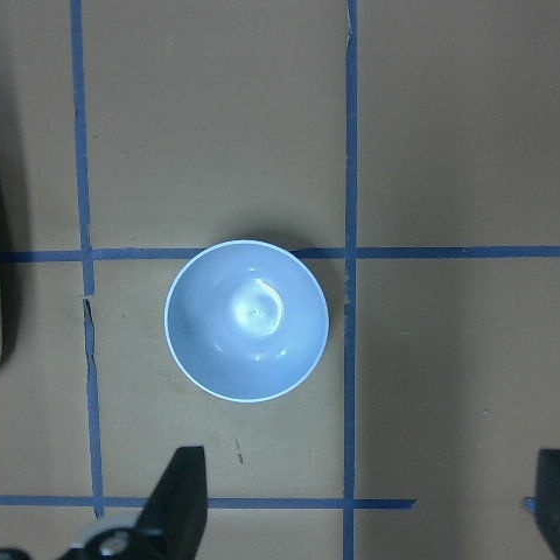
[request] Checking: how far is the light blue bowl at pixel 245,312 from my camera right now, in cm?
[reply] 50.1 cm
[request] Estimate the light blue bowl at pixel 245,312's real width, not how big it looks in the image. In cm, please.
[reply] 13.8 cm
